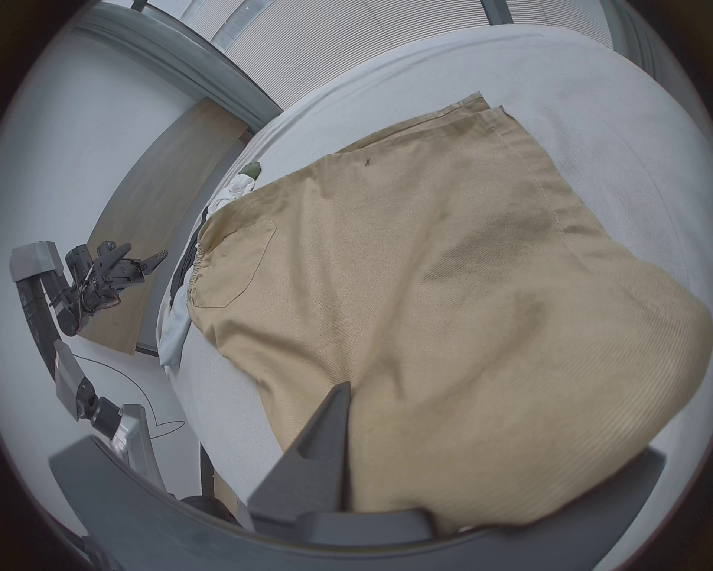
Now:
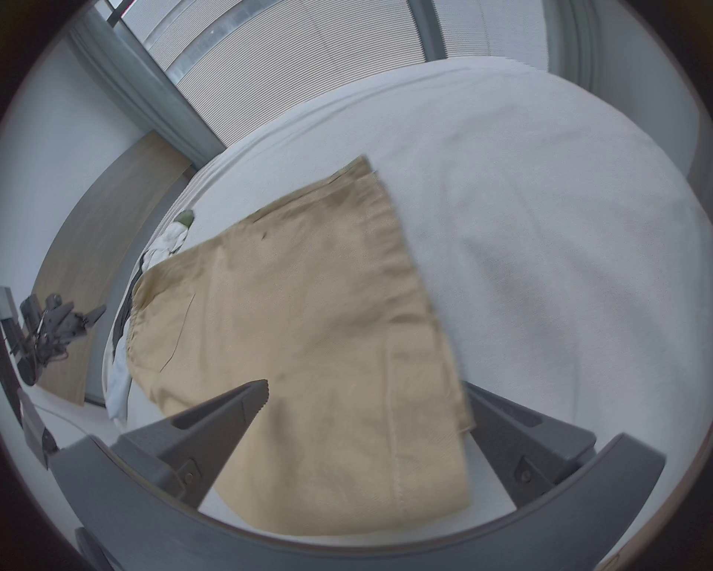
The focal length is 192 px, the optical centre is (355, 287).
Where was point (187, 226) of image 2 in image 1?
[254, 178]
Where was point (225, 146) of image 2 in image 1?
[283, 109]
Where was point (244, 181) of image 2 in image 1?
[320, 127]
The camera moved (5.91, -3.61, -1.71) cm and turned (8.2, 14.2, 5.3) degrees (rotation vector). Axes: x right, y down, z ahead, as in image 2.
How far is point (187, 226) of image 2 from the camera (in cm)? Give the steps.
Match in image 1: (254, 178)
Lens distortion: too large to triangulate
Depth by eye ≈ 38.9 cm
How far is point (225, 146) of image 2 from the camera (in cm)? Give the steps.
Match in image 1: (283, 109)
Lens distortion: too large to triangulate
Depth by eye ≈ 91.0 cm
